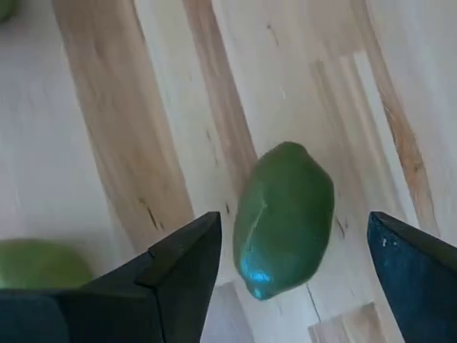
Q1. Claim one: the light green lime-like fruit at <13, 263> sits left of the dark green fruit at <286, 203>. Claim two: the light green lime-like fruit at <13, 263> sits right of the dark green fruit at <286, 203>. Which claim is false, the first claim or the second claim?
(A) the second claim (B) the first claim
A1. (A) the second claim

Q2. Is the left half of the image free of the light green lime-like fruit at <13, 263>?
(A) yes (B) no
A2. (B) no

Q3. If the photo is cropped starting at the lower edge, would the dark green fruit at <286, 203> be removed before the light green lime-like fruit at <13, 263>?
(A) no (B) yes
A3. (A) no

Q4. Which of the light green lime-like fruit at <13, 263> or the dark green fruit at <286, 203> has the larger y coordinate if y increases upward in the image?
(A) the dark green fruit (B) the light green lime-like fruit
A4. (A) the dark green fruit

